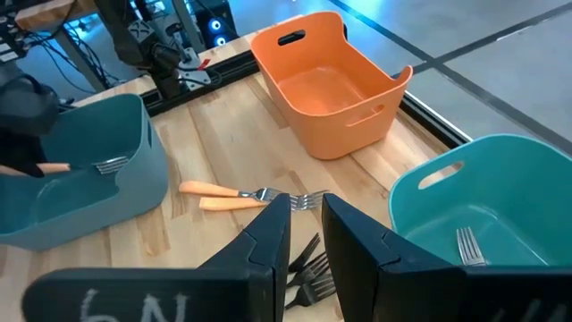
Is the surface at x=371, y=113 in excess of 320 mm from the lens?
yes

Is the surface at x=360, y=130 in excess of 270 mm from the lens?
yes

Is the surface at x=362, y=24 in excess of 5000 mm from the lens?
no

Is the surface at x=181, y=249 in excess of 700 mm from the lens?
no

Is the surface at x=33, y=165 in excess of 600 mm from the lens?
no

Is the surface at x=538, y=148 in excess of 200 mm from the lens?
yes

